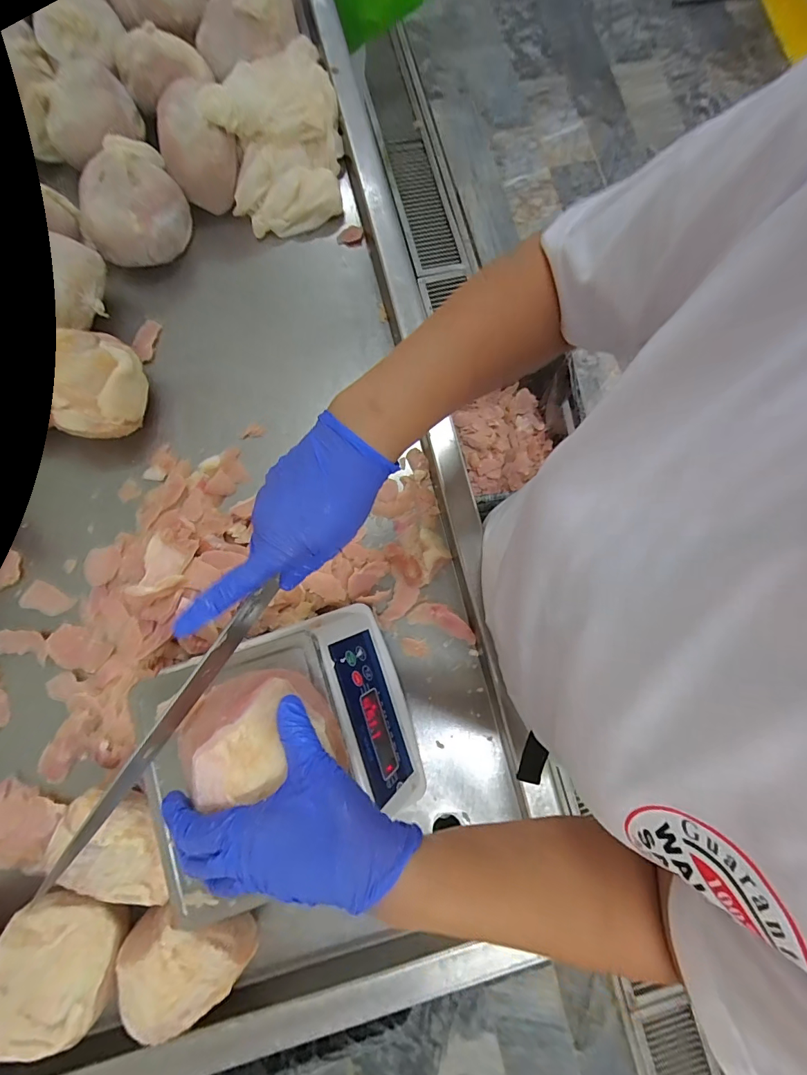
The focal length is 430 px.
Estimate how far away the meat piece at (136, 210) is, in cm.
59.7
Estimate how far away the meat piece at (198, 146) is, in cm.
60.3
